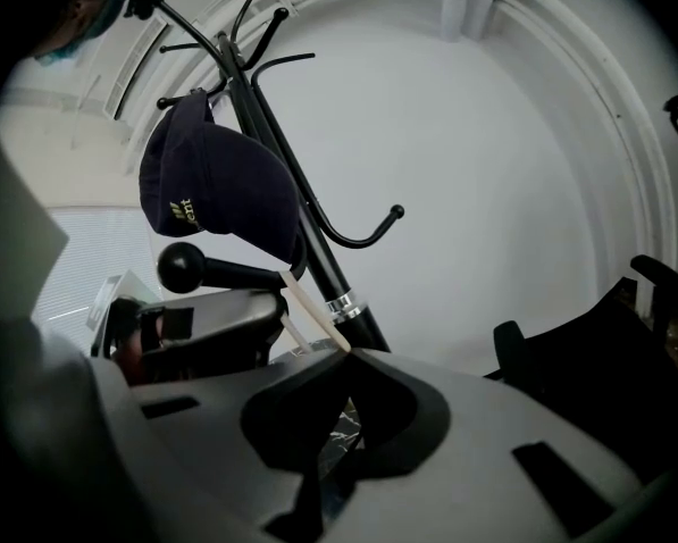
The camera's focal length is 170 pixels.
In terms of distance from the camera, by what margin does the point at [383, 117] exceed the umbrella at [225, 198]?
0.479 meters

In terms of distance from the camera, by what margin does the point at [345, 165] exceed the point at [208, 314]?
0.570 meters

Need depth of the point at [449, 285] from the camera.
0.664 meters

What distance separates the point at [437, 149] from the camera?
0.578 meters

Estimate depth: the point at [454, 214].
0.614 meters

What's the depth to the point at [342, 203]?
0.675 meters

